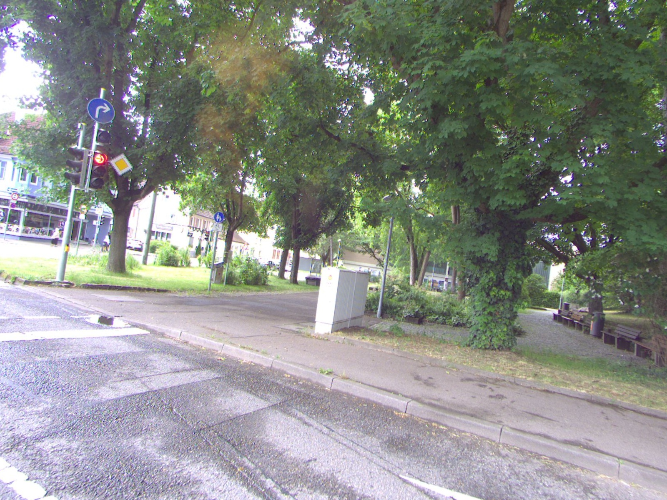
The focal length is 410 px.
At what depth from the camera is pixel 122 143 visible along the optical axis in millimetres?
14949

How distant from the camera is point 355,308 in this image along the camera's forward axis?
31.7 feet

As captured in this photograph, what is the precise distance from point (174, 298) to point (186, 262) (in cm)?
2203

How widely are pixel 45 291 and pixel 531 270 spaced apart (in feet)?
35.8

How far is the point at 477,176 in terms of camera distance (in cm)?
687

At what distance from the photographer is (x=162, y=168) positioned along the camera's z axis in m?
16.4

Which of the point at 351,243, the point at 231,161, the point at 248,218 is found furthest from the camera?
the point at 351,243

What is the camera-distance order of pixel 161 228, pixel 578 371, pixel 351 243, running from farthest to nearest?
pixel 161 228 → pixel 351 243 → pixel 578 371

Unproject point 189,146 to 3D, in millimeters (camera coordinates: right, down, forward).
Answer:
(-5242, -3619, 15449)

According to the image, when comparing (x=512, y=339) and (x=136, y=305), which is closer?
(x=512, y=339)

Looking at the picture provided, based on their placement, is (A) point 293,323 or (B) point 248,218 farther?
(B) point 248,218

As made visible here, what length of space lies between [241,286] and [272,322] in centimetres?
1009

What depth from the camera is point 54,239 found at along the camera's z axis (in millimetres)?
36733

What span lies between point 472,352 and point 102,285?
10117mm

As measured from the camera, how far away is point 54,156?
571 inches

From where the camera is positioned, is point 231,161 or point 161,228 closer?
point 231,161

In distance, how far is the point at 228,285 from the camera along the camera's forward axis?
19.1m

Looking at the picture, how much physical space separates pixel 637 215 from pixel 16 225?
46340mm

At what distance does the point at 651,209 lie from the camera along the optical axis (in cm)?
647

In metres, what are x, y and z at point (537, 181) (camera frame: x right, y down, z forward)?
(4.12, -1.32, 8.07)

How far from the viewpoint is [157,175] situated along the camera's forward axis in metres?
14.7

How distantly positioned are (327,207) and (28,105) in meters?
14.2

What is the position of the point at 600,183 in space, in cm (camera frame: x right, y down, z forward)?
(360, -87, 536)
